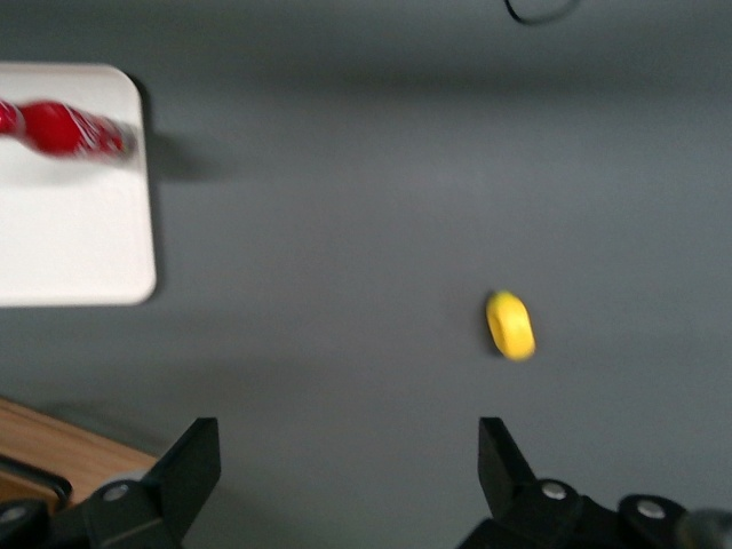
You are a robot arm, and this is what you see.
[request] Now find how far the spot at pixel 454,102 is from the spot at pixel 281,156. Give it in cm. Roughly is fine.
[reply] 21 cm
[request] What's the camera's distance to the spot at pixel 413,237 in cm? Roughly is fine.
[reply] 54 cm
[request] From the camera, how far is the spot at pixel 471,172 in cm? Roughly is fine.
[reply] 54 cm
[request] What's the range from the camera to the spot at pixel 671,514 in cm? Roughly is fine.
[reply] 9 cm
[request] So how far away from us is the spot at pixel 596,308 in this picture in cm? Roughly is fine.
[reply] 58 cm
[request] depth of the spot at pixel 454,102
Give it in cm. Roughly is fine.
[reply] 52 cm
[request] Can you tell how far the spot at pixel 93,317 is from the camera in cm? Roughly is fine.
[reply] 52 cm
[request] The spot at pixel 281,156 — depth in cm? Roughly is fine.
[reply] 51 cm
